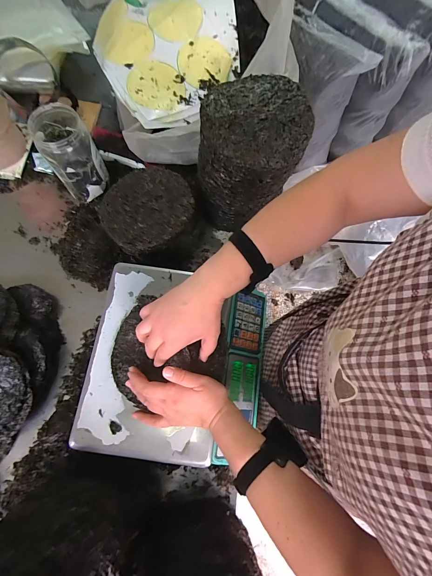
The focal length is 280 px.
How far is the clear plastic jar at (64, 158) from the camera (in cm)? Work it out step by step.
Edge pixels: (40, 106), (100, 195)
Actual size ≈ 27.3 cm
Size in the image = √((100 - 40)² + (195 - 106)²) = 107 px
Depth = focal length × actual size / size in the image = 280 × 27.3 / 107 = 71.4 cm
